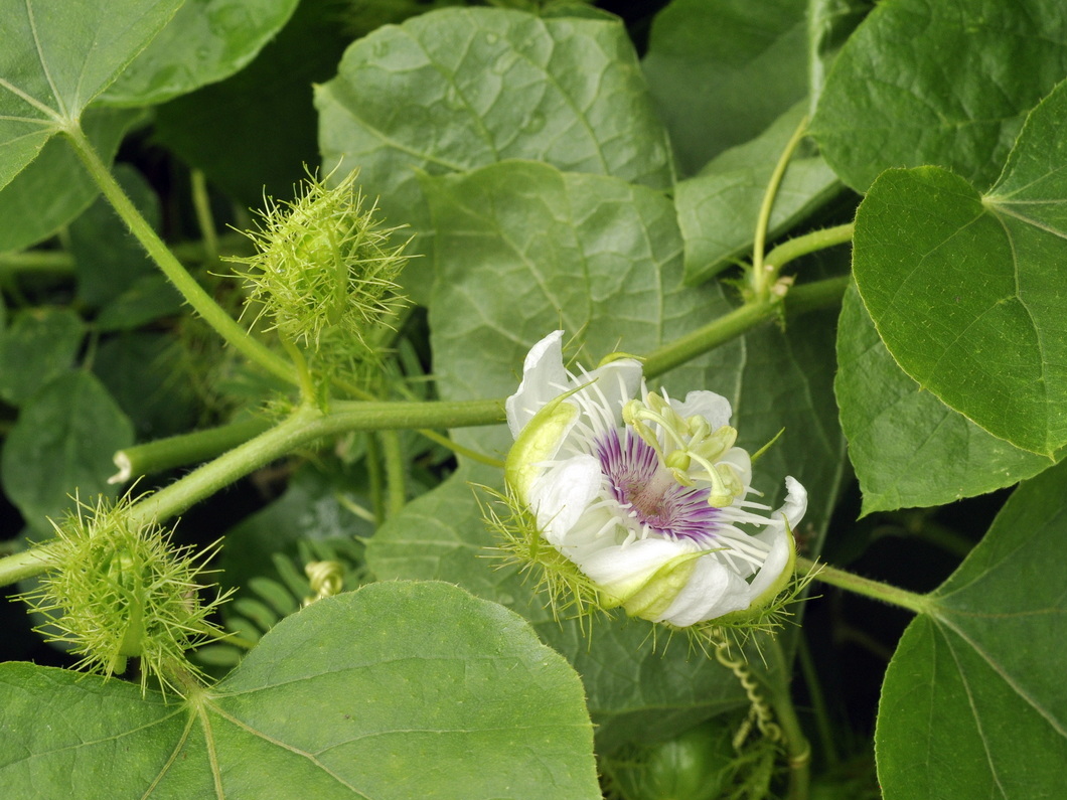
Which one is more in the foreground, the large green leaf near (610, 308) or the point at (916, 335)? That would be the point at (916, 335).
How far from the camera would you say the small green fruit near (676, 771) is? About 26.1 cm from the camera.
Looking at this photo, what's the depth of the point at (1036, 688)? Looks like 24.7 cm.
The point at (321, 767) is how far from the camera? About 21.0 cm from the camera.
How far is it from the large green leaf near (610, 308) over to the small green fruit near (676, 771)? My estimate is 7.6 cm.
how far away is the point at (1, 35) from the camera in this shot I'd say 23.5 cm.
